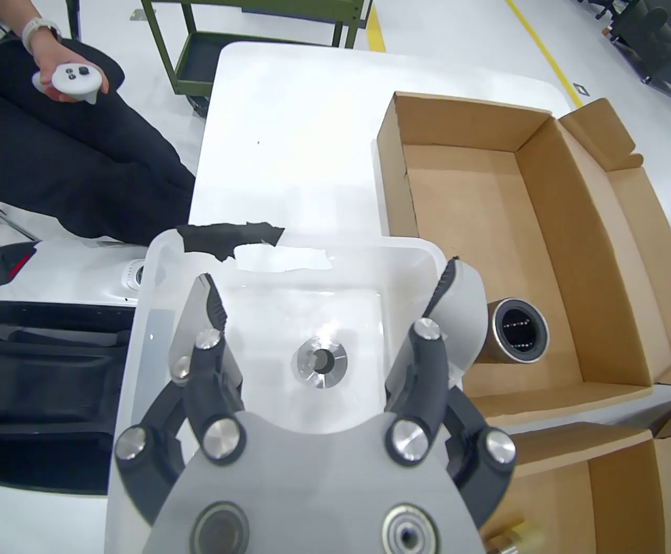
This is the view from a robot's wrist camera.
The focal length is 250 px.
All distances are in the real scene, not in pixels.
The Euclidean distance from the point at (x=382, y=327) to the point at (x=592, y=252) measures 9.4 inches.
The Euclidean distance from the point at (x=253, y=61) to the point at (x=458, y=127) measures 12.0 inches.
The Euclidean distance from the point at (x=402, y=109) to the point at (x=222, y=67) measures 10.6 inches.
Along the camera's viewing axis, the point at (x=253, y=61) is 14.0 inches out.
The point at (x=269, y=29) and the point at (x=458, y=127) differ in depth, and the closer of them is the point at (x=458, y=127).
